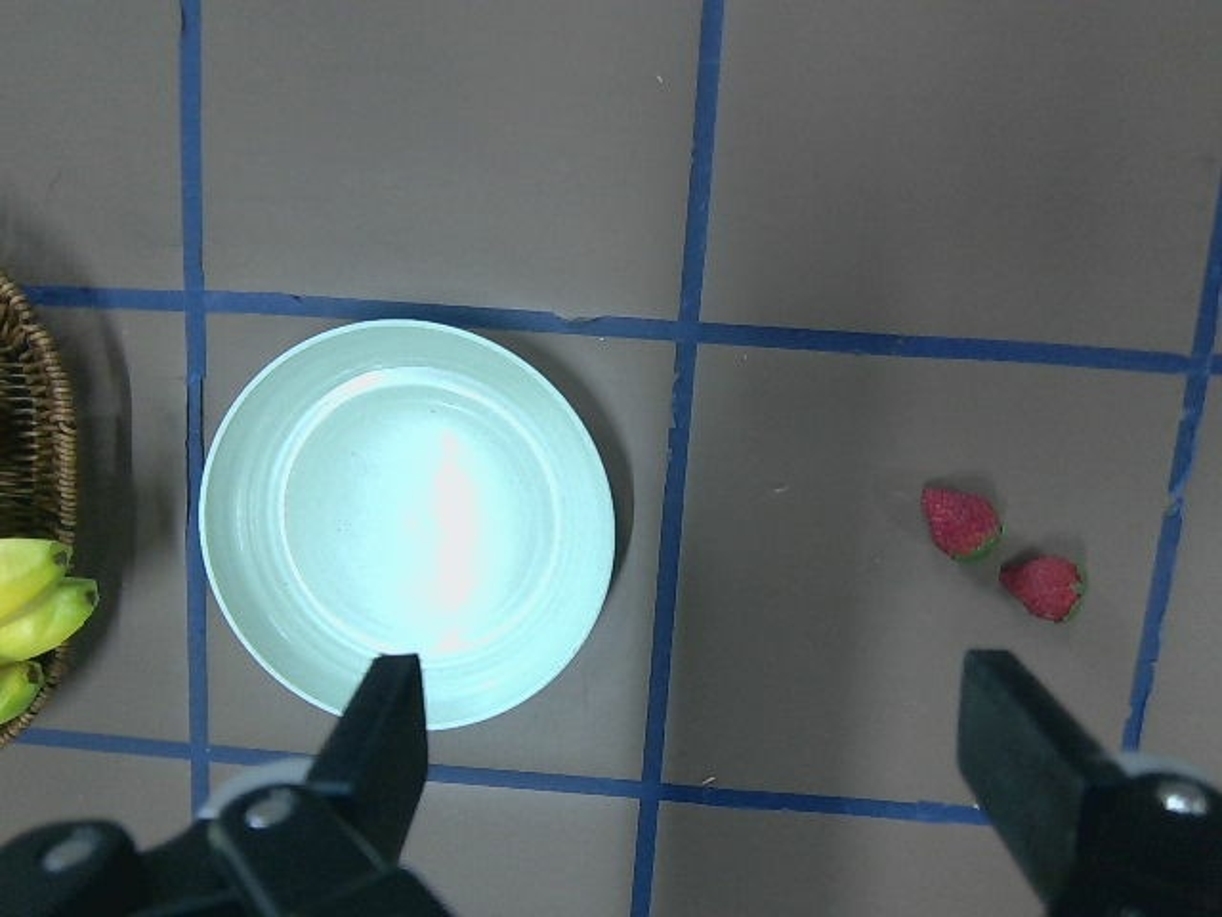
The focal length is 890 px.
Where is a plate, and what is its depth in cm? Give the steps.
Pixel: (405, 495)
Edges: (201, 488), (612, 555)
Span in the image = √((612 − 201)² + (555 − 488)²) = 416 px
Real span ≈ 19.5 cm
Distance = focal length × real span ÷ span in the image = 890 × 19.5 ÷ 416 = 41.7 cm
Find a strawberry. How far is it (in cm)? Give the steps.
Pixel: (965, 526)
Edges: (927, 519), (1000, 533)
Span in the image = √((1000 − 927)² + (533 − 519)²) = 74 px
Real span ≈ 3.2 cm
Distance = focal length × real span ÷ span in the image = 890 × 3.2 ÷ 74 = 38.5 cm
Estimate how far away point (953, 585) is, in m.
0.437
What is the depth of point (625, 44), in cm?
40.0
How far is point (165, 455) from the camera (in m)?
0.442
